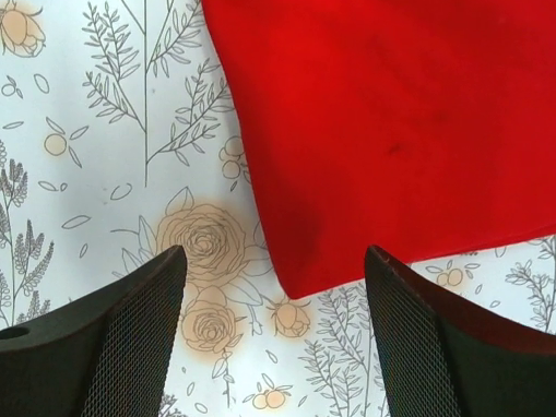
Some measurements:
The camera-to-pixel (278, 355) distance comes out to 214 millimetres.
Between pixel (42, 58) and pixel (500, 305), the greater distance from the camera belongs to pixel (500, 305).
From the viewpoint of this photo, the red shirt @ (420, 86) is 183 millimetres away.
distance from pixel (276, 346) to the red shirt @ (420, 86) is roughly 139 millimetres
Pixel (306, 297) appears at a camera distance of 208 millimetres.
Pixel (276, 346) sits 213 millimetres from the camera.
